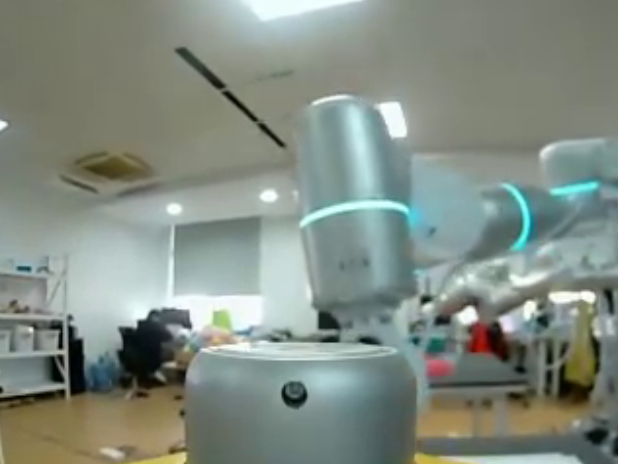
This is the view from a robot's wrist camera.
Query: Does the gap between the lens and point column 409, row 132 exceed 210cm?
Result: yep
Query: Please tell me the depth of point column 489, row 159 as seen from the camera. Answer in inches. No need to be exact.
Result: 154in
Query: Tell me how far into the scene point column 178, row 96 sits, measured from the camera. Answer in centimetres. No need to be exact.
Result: 293cm
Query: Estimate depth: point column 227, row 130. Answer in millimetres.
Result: 3570mm
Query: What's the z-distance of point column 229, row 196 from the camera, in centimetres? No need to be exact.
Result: 507cm
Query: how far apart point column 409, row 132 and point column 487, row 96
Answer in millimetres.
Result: 859mm
